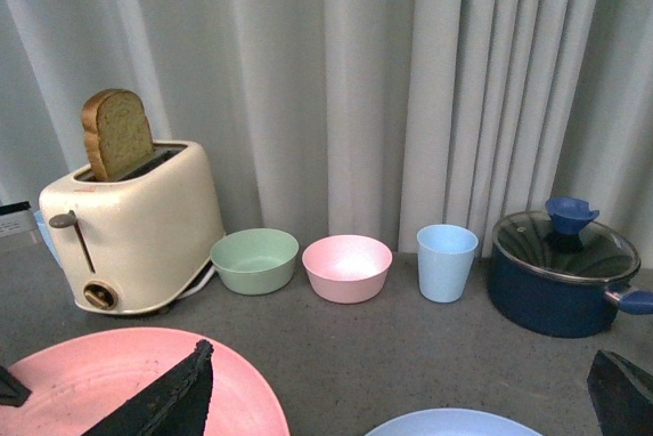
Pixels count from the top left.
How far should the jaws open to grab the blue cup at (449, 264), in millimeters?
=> 63 millimeters
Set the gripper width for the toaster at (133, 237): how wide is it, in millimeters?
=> 209 millimeters
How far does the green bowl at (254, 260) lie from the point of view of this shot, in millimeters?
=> 649 millimeters
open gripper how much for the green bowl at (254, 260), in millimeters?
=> 108 millimeters
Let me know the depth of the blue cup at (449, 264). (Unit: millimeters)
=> 538 millimeters
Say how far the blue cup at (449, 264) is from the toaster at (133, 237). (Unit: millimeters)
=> 354 millimeters
